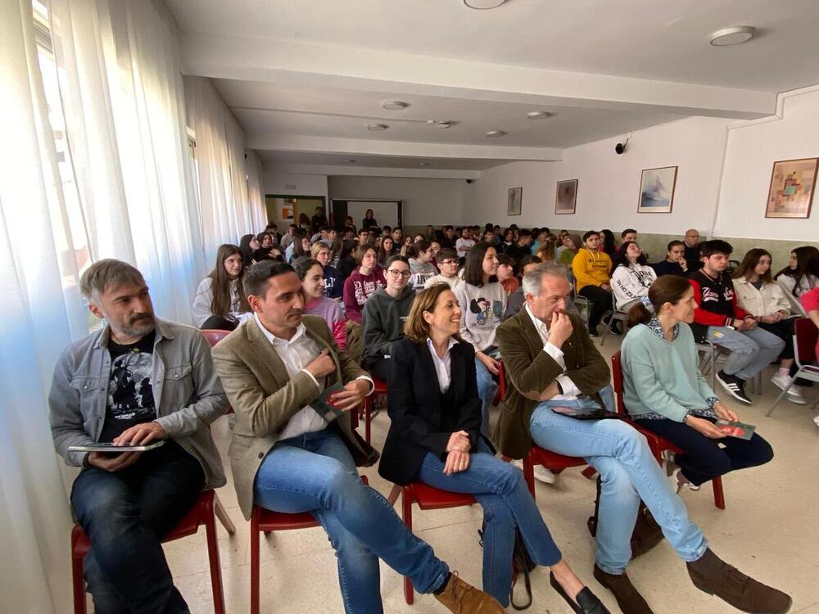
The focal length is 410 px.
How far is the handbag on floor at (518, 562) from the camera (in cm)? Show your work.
Endpoints: (482, 525), (526, 609)
Physical size ≈ 39.1 cm
Size in the image = √((526 − 482)² + (609 − 525)²) = 95 px
Distance = focal length × physical size / size in the image = 410 × 39.1 / 95 = 168.7 cm
